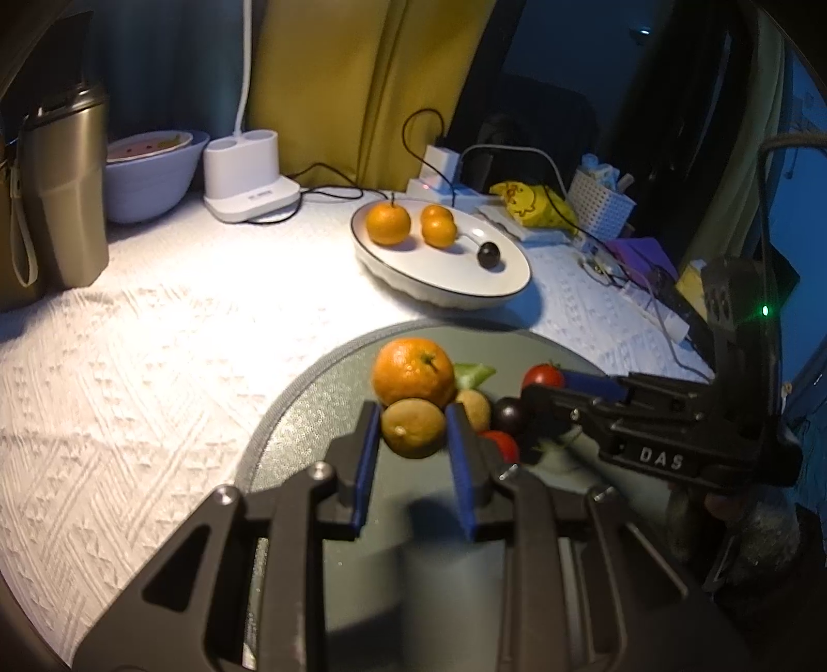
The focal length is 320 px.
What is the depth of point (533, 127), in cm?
50.5
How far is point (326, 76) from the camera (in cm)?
26.4
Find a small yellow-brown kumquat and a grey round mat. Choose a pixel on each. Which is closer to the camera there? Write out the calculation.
Small yellow-brown kumquat: at (412, 428), depth: about 11.2 cm
Grey round mat: at (289, 424), depth: about 15.0 cm
Comparison: 11.2 < 15.0
Closer: small yellow-brown kumquat
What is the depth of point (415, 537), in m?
0.125
